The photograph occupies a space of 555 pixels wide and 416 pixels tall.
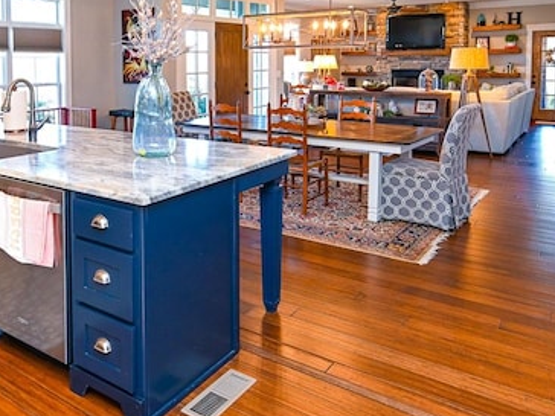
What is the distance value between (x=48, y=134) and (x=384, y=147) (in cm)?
267

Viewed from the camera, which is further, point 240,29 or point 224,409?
point 240,29

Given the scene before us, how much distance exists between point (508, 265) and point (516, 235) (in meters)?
0.85

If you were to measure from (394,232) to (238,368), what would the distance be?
2.57 metres

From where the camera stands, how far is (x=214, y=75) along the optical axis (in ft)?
29.7

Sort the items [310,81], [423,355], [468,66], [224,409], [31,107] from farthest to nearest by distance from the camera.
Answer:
[310,81], [468,66], [31,107], [423,355], [224,409]

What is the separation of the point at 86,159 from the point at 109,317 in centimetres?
89

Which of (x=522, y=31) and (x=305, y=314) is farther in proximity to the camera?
(x=522, y=31)

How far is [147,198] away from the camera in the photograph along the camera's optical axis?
2.13 metres

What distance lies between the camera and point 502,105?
30.0 ft

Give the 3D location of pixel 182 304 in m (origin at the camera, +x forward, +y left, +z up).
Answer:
(2.44, 0.38, -0.38)

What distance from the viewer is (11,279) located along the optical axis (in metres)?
2.69

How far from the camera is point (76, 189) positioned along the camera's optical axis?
232 cm

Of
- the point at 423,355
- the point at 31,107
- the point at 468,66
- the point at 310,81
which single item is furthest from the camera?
the point at 310,81

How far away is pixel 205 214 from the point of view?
2530 millimetres

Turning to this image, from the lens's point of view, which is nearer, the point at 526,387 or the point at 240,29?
the point at 526,387

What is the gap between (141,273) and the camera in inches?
86.5

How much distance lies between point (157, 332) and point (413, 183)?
10.9 ft

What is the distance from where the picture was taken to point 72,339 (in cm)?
248

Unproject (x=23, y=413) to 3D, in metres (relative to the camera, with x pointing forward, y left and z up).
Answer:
(2.33, 0.98, -0.79)

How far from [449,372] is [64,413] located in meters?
1.62

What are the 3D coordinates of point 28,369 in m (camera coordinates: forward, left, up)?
(2.68, 1.10, -0.72)

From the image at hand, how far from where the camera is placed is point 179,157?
2.92 meters
